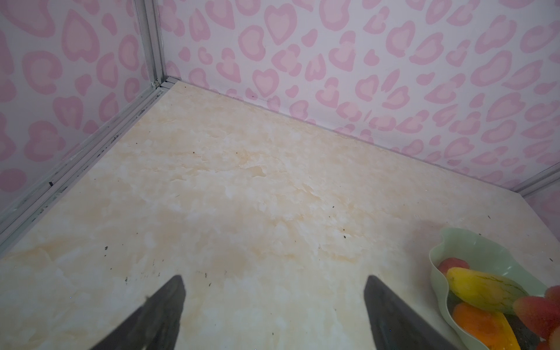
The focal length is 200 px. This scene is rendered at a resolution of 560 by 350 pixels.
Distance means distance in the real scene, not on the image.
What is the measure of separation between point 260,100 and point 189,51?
215mm

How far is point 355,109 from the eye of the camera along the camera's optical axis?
21.99 inches

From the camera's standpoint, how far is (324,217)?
1.253 feet

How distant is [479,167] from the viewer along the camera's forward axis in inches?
24.88

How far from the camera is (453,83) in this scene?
482mm

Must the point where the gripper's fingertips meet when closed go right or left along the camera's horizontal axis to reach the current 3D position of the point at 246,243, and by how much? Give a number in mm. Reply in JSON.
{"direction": "left", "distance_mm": 43}

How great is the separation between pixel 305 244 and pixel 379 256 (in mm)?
143

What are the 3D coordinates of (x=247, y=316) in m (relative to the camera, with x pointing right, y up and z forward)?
(-0.034, -0.173, 0.256)

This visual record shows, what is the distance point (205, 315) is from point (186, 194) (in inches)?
6.87

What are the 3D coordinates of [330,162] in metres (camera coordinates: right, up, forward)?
(0.142, 0.029, 0.489)

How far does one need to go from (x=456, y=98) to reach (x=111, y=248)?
2.562 feet

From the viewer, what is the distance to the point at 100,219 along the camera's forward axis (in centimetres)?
28.1

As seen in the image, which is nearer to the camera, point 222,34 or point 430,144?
point 222,34

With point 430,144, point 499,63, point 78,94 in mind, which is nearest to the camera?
point 78,94

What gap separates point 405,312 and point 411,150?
69.1cm

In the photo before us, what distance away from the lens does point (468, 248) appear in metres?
0.366

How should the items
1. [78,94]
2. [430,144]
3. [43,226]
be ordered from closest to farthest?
[43,226] → [78,94] → [430,144]

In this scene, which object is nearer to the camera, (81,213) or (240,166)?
(81,213)

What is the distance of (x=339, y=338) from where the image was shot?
26.7 centimetres

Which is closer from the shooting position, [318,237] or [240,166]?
[318,237]

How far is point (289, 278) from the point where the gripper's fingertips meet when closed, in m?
0.227

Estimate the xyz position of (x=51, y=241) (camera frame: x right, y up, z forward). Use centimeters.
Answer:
(-28.4, -8.0, 25.2)

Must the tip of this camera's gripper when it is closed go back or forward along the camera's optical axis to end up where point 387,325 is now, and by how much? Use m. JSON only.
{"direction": "back", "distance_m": 0.018}

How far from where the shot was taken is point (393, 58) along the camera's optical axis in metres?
0.465

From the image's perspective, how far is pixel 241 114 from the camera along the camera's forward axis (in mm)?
513

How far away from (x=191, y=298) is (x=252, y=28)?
517 mm

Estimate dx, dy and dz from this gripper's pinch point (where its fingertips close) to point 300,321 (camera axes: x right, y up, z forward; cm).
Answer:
(3.9, -13.7, 17.4)
